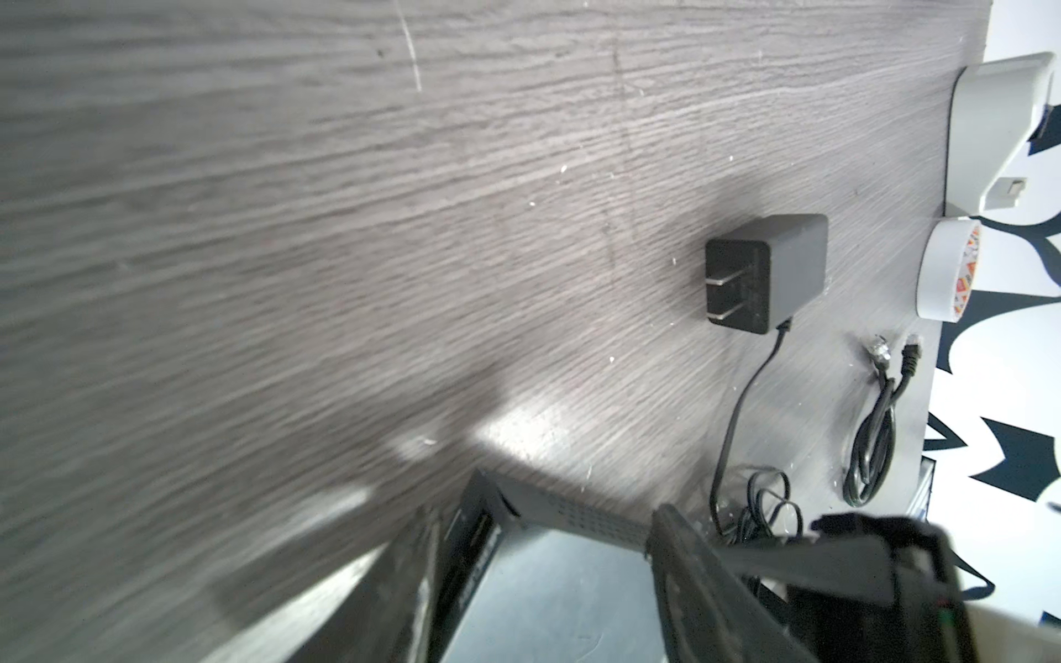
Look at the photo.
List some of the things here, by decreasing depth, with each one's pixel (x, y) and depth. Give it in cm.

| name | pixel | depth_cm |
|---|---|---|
| coiled black cable | [873, 448] | 33.2 |
| black power adapter | [759, 273] | 14.2 |

